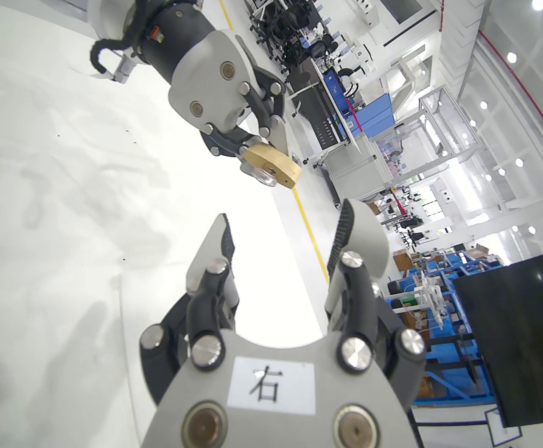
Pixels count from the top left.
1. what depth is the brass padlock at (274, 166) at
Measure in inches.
Roughly 6.5in.
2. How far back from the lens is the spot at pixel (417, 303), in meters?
Roughly 3.018m.
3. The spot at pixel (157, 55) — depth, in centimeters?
Roughly 14.5cm.
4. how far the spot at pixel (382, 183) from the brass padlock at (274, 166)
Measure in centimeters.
Roughly 332.3cm.
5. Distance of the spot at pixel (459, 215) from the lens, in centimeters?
Roughly 600.6cm.
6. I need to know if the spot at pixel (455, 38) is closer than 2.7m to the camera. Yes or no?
No.
